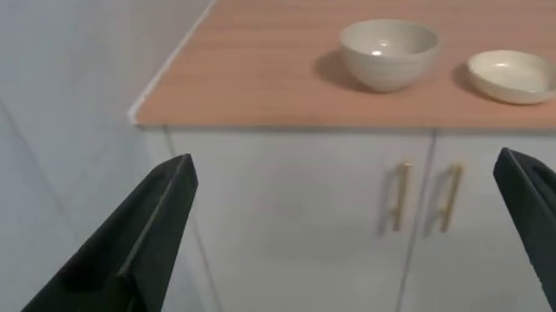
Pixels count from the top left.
Prompt: Is pixel (437, 210) located more distant from the camera compared to pixel (467, 132)? Answer yes or no.
Response: yes

Prompt: Work out how far the shallow cream dish at (517, 76) is from the camera's viewpoint. Measure in millimetres.
Response: 609 mm from the camera.

Prompt: is pixel (286, 35) further away than 1800 mm from cam
Answer yes or no.
Response: no

Prompt: Do you think pixel (376, 5) or pixel (256, 141) is closer to the camera?
Response: Pixel (256, 141).

Prompt: Pixel (118, 101) or pixel (11, 86), farther from camera?
Response: It would be pixel (118, 101).

